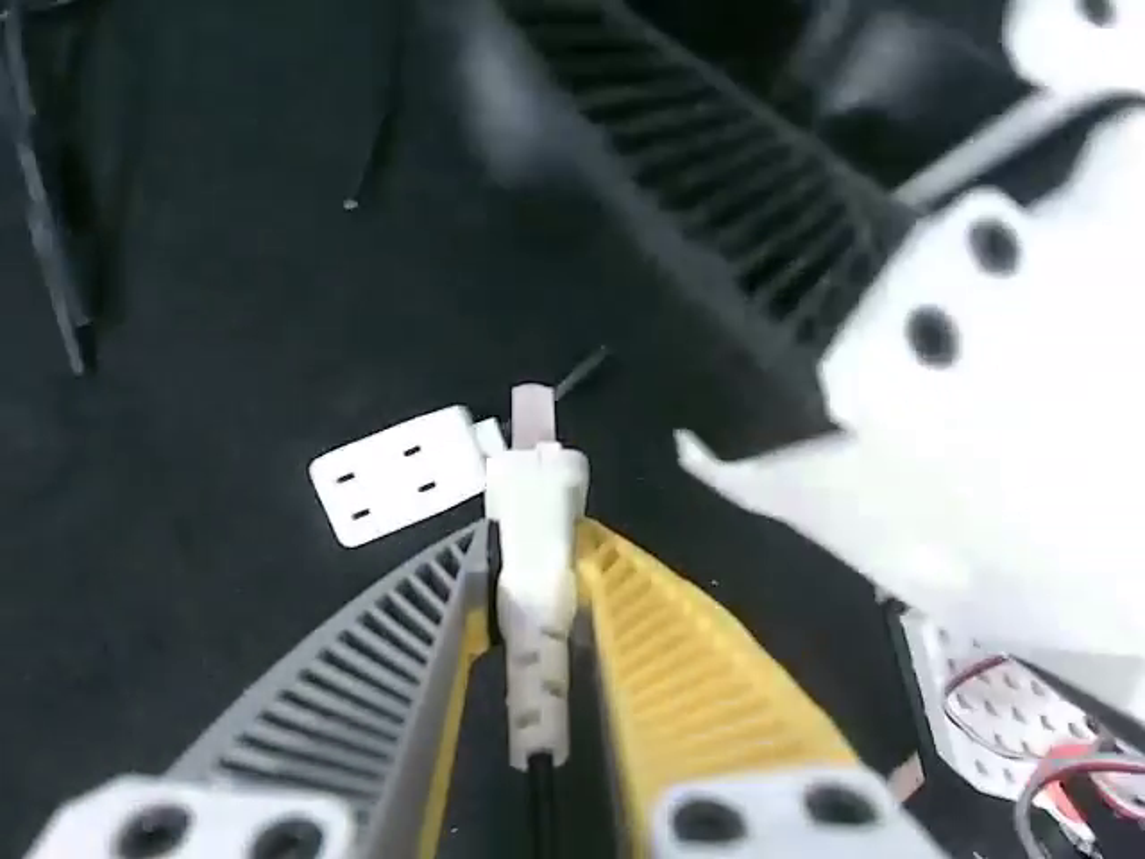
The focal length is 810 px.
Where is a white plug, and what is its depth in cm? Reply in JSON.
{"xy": [537, 509], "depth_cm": 12.5}
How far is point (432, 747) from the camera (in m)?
0.09
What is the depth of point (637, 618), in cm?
10.9
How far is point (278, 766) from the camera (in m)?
0.08
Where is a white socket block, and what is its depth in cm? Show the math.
Pixel: (394, 475)
Edges: (323, 507), (477, 445)
Apparent size = sqrt((477 - 323)^2 + (507 - 445)^2) = 166 px
True size ≈ 5.2 cm
Distance = focal length * true size / apparent size = 810 * 5.2 / 166 = 25.4 cm
